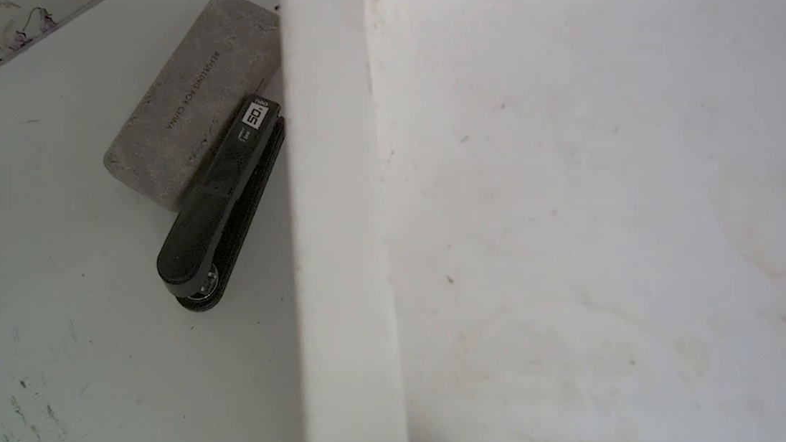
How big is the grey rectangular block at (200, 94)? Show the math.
Real span ≈ 16.0 cm
Edges: (135, 189), (261, 8)
Span in pixels = √((261 − 135)² + (189 − 8)²) = 221 px
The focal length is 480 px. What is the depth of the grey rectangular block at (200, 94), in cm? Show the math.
Depth = focal length × real span ÷ span in pixels = 480 × 16.0 ÷ 221 = 34.8 cm
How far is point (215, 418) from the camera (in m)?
0.334
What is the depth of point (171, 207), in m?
0.347
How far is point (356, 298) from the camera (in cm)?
8.1
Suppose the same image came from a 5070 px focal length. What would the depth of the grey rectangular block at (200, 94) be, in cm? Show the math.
Depth = focal length × real span ÷ span in pixels = 5070 × 16.0 ÷ 221 = 367.1 cm
